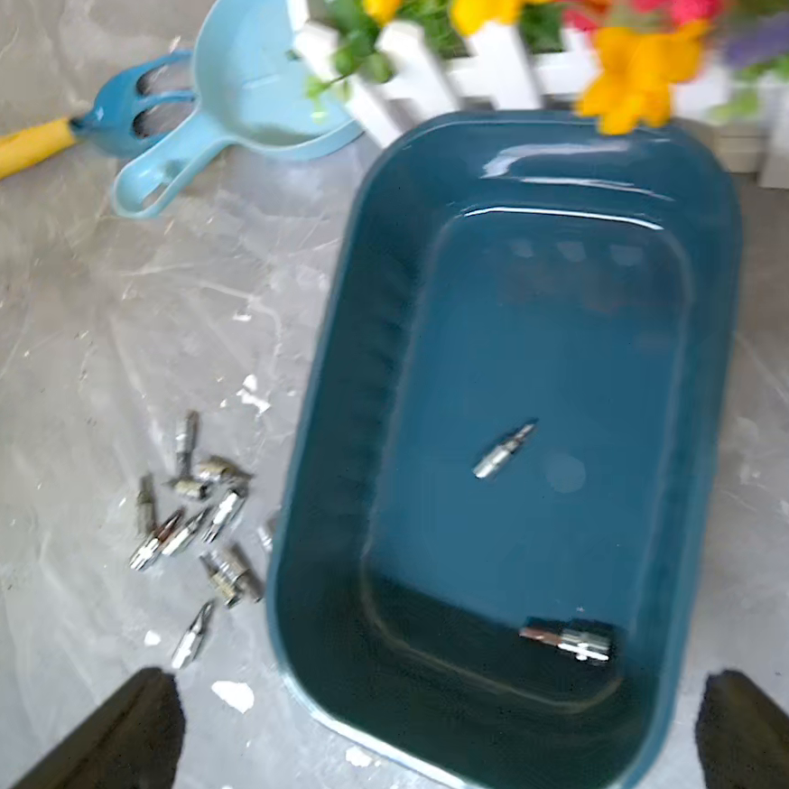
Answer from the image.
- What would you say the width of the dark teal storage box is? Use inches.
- 6.6in, roughly.
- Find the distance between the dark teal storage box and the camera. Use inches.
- Depth: 11.4in.
